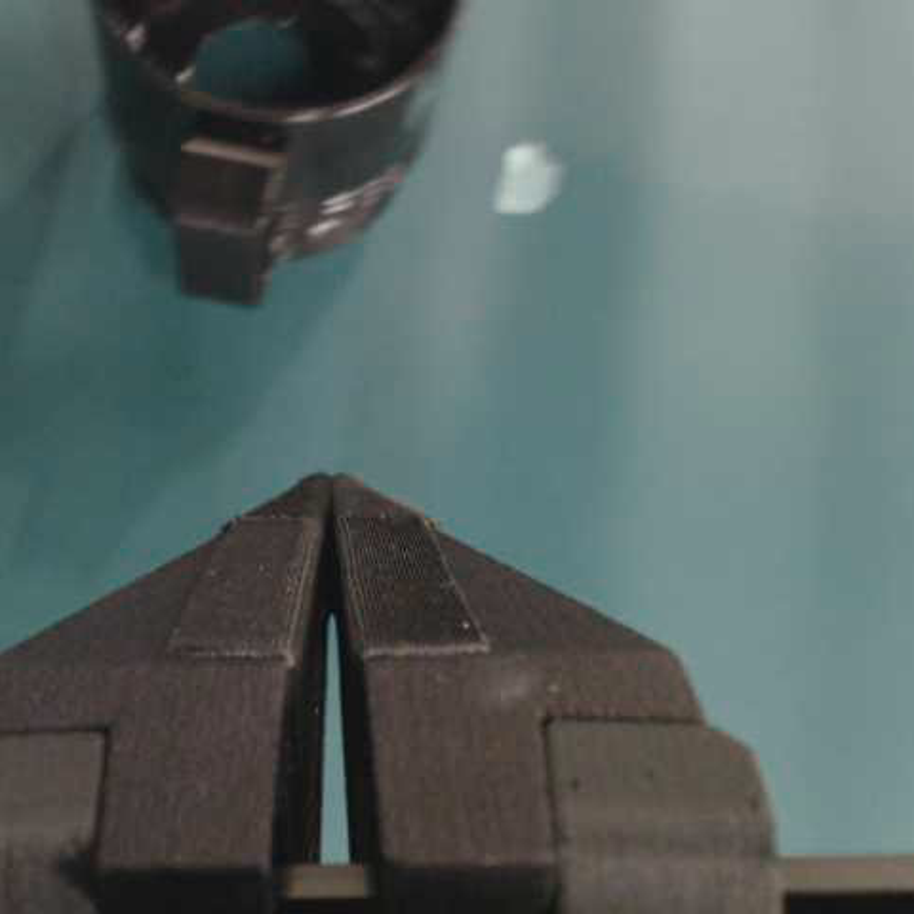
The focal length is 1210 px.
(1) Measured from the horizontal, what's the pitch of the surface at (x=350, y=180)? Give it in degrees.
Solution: 87
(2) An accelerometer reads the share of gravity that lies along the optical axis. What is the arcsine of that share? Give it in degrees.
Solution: 70
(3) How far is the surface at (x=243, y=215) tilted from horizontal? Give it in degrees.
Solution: 30
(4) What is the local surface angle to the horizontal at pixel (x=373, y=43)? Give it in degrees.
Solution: 64
